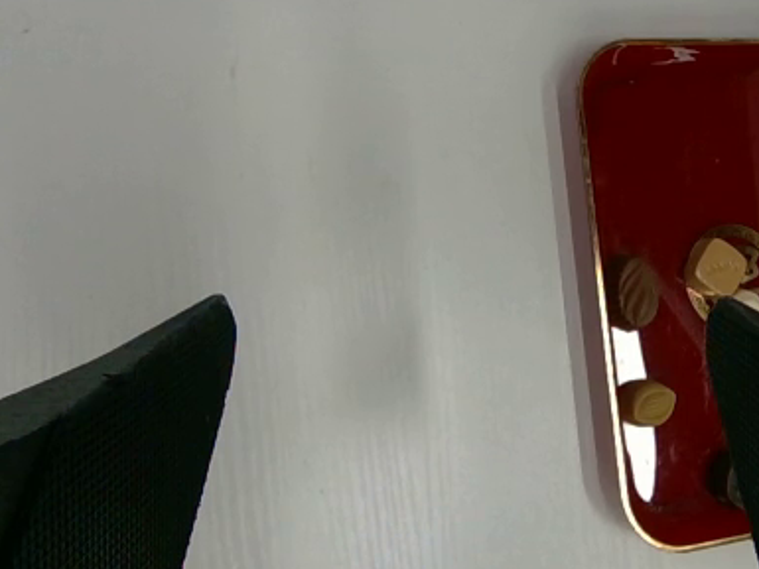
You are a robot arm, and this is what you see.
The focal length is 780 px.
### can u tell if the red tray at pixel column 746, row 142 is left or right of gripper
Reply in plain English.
That's right.

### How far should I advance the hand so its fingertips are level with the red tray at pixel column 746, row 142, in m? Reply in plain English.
Approximately 0.206 m.

